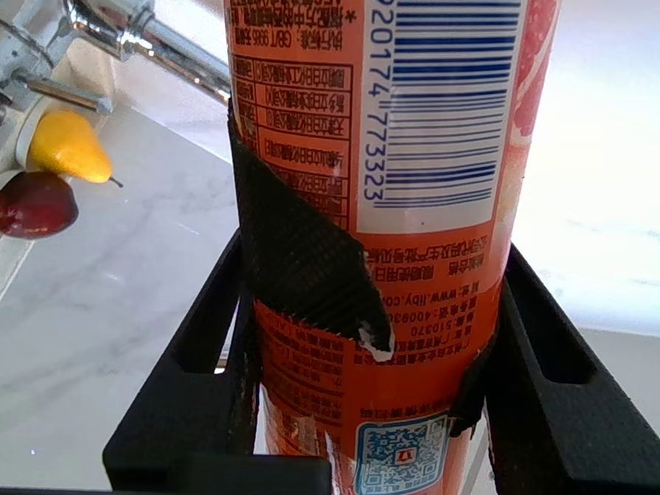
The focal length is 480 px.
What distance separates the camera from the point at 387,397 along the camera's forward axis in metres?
0.09

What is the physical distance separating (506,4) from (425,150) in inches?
0.89

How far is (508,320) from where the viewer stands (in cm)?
9.7

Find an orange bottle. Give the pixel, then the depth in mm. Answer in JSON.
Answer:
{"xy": [393, 167], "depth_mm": 75}

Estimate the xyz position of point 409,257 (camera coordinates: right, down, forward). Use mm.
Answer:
(13, 2, 81)

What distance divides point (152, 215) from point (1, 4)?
0.41 m

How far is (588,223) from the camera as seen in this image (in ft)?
1.47

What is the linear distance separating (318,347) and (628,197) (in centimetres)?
39.1

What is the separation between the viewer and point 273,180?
81mm

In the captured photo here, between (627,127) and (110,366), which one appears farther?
(110,366)

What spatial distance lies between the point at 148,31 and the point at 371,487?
302 mm

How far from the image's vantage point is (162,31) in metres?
0.31

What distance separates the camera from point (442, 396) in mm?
94

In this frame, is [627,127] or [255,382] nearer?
[255,382]

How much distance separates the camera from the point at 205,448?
2.84 inches

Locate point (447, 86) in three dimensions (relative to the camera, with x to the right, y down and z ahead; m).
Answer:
(0.017, -0.023, 0.071)

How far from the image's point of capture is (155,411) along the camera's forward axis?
0.08 metres

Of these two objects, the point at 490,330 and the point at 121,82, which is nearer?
the point at 490,330
